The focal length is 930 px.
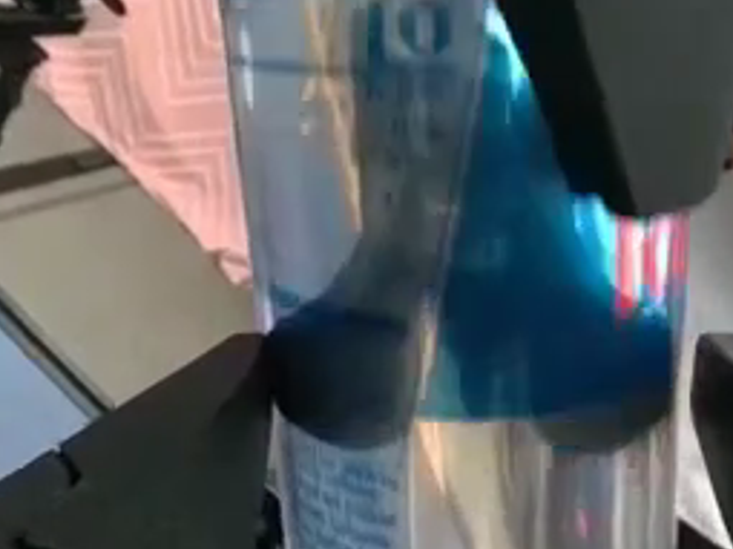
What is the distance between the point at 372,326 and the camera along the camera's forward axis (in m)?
0.090

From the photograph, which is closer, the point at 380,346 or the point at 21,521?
the point at 21,521

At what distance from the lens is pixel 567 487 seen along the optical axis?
0.092 m

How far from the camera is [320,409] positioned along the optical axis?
9.7cm

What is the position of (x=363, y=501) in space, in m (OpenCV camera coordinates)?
(0.000, 0.023, 0.097)

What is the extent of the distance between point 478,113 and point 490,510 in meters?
0.039

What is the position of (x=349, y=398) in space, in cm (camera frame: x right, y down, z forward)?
(-0.2, 1.2, 9.4)

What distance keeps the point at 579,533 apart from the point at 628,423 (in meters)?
0.012

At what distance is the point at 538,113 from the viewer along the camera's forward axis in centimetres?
7.8

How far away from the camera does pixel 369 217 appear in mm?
87

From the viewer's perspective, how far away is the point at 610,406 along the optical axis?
9.1cm

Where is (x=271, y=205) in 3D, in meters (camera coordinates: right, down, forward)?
(-0.009, -0.007, 0.094)

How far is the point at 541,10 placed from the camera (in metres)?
0.071

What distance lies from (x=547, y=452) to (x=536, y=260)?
2.0 cm

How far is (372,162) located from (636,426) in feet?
0.123

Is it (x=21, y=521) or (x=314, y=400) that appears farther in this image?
(x=314, y=400)

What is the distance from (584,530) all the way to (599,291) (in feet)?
0.084

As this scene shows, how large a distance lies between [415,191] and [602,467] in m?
0.034

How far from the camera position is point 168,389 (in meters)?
0.090

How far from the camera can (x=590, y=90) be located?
74 mm
